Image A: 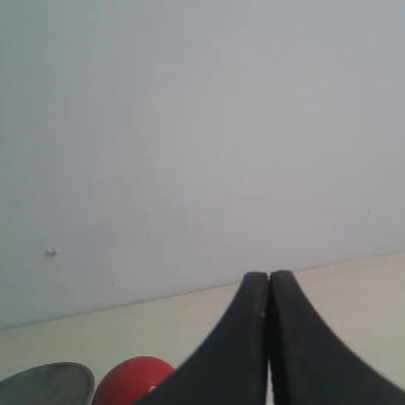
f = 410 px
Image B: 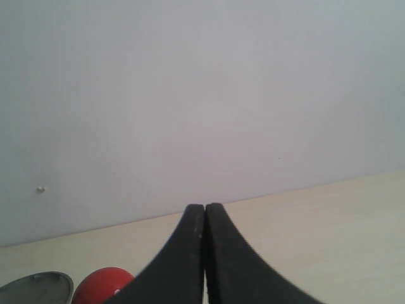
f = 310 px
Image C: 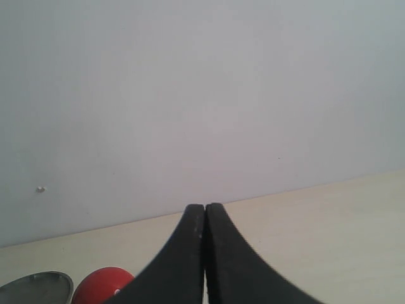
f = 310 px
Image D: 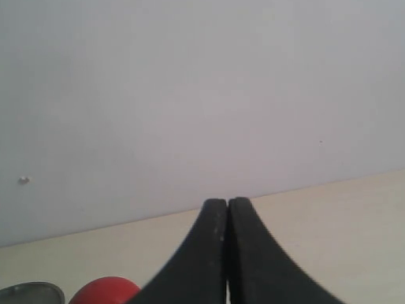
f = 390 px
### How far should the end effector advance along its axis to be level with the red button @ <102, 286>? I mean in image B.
Looks like 218 mm.

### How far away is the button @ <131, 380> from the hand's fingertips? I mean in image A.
354 mm away.

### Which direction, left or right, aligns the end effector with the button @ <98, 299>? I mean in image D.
Left, that's it.

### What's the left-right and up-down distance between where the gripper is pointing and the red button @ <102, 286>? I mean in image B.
About 128 mm left and 246 mm down.

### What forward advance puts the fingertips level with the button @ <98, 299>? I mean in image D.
Around 219 mm to go.

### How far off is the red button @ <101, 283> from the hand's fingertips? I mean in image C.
approx 354 mm

